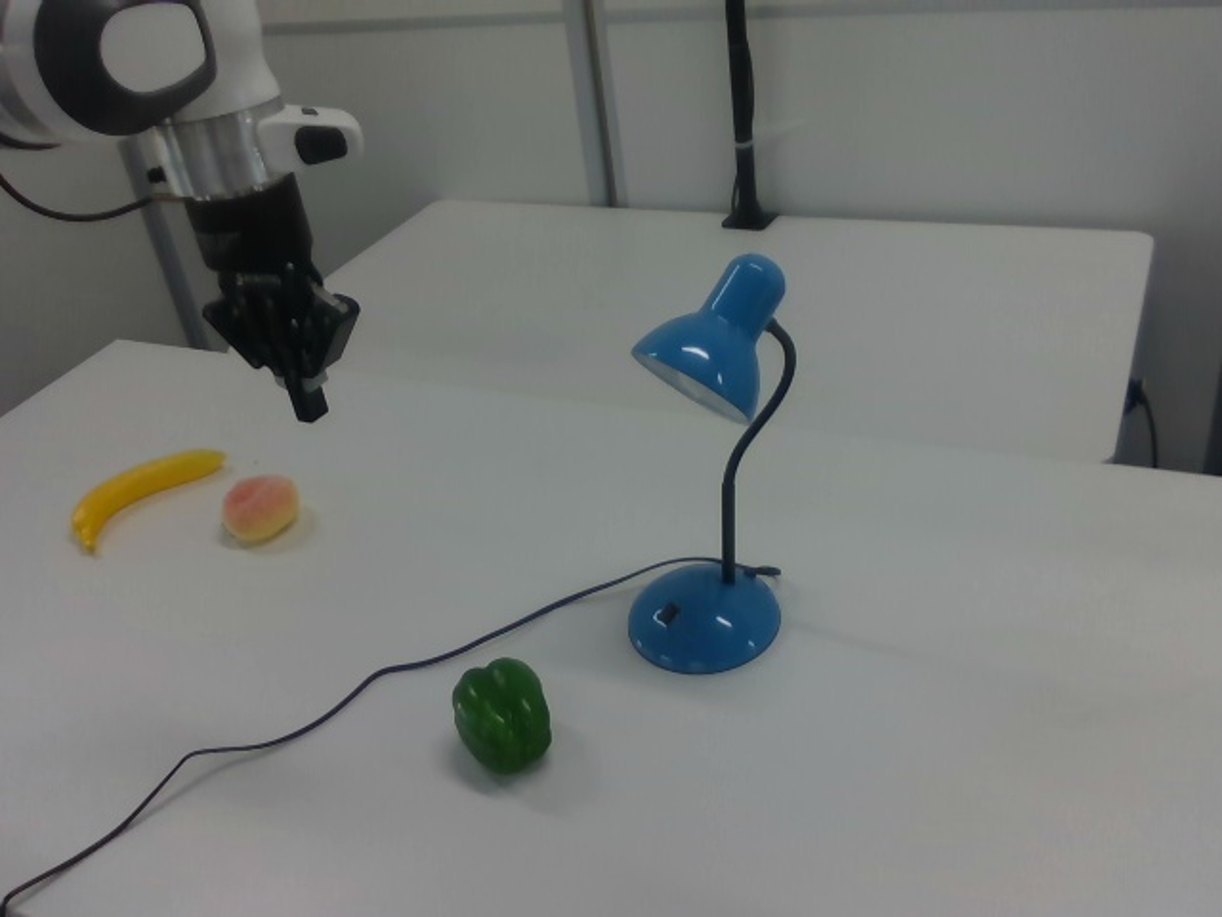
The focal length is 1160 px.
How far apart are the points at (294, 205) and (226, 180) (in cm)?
5.4
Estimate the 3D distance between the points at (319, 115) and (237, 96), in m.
0.056
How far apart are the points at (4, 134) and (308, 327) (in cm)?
23.0
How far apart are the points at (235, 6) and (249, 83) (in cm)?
4.5
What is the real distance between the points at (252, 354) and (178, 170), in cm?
15.1
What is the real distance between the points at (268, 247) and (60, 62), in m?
0.180
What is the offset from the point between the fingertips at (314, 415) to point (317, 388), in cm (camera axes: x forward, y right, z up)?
-2.1, 0.8, 1.9
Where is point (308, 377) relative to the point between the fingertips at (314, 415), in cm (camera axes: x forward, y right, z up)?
-2.9, 0.3, 2.7
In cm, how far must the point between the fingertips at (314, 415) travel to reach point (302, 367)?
5.0
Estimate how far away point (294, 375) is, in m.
0.838
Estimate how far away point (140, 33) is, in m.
0.644
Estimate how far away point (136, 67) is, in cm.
64.5
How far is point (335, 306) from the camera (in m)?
0.796
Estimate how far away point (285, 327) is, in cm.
81.0
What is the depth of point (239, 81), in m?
0.727
